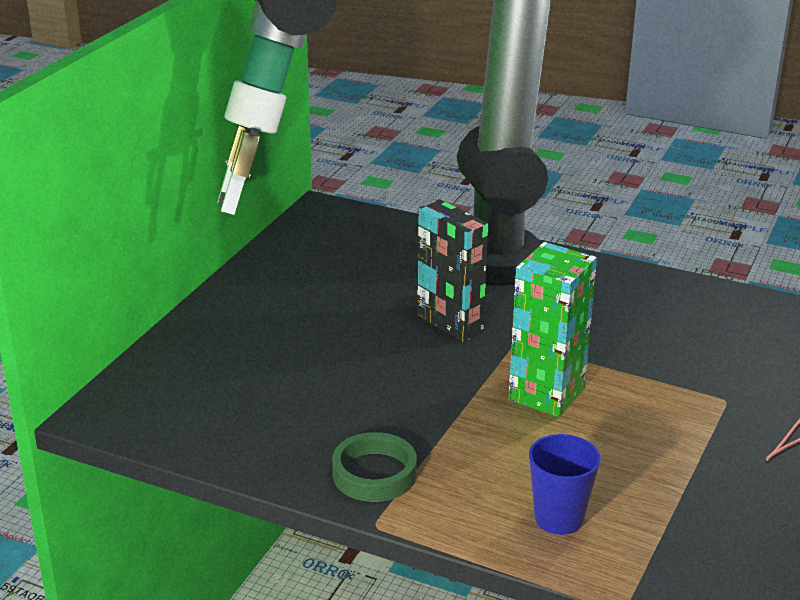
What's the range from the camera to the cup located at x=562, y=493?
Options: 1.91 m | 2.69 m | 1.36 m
1.36 m
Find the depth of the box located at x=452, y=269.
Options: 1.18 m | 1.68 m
1.68 m
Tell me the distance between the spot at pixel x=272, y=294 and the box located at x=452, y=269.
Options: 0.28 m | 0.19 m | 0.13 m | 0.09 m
0.28 m
